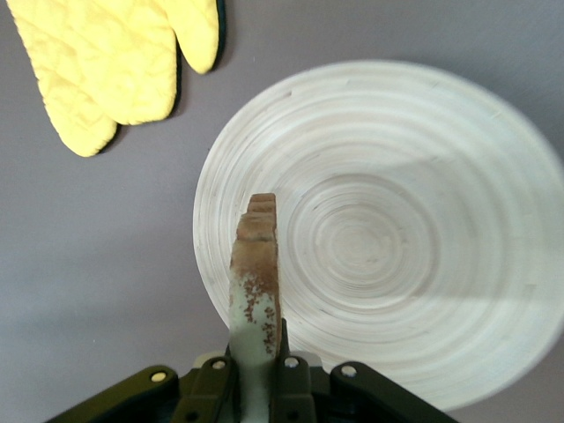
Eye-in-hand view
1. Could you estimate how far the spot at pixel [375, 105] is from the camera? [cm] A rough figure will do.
25 centimetres
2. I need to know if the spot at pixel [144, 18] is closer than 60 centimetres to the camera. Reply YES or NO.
YES
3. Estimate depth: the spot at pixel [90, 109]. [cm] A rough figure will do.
37 centimetres
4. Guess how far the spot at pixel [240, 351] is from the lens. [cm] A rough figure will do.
12 centimetres
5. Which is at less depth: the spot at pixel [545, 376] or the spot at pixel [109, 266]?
The spot at pixel [545, 376]
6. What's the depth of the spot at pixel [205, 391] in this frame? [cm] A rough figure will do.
10 centimetres
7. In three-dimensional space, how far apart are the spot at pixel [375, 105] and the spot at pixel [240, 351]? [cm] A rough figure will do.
20 centimetres
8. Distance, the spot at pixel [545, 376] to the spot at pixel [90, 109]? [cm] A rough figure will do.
51 centimetres
